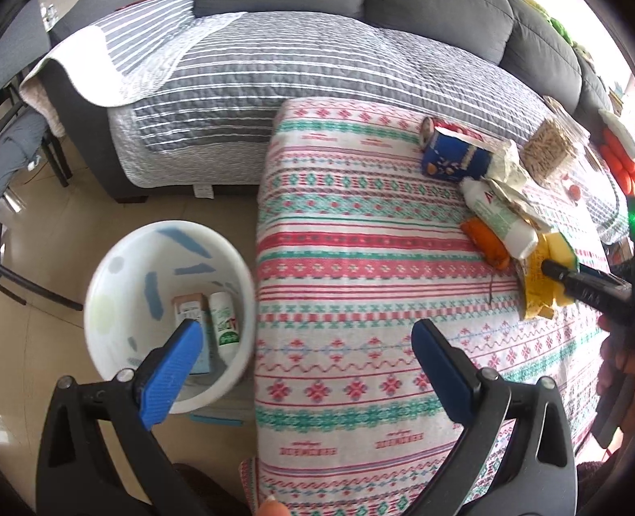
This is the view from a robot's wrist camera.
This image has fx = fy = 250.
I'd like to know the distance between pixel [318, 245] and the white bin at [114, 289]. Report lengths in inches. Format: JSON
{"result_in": 9.0}
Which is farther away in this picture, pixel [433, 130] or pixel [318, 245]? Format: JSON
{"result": "pixel [433, 130]"}
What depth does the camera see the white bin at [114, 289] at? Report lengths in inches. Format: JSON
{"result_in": 8.1}
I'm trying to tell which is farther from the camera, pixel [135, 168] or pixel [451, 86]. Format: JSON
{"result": "pixel [135, 168]"}
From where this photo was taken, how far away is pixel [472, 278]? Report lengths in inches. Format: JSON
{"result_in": 8.5}
